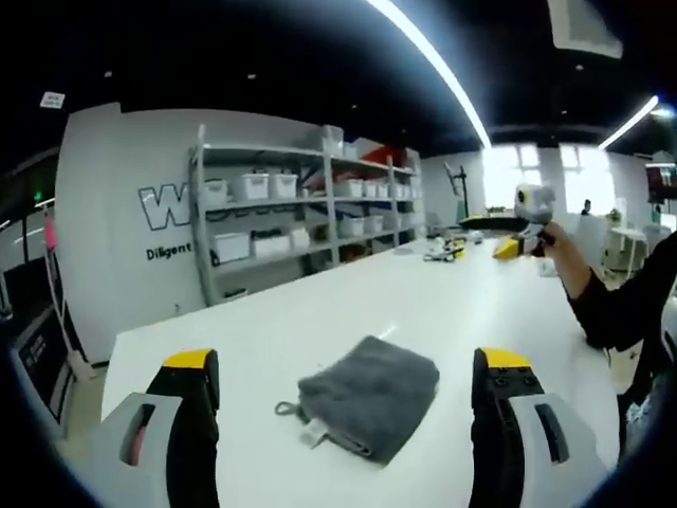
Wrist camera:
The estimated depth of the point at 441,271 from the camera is 3 feet.
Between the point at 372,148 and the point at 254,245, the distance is 11 feet.
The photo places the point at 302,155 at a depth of 8 feet.
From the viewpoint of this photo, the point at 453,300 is 2 feet away.
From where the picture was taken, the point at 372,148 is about 14 feet away.
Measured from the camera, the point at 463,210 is 7 feet away.
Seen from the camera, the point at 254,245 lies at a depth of 7 feet.
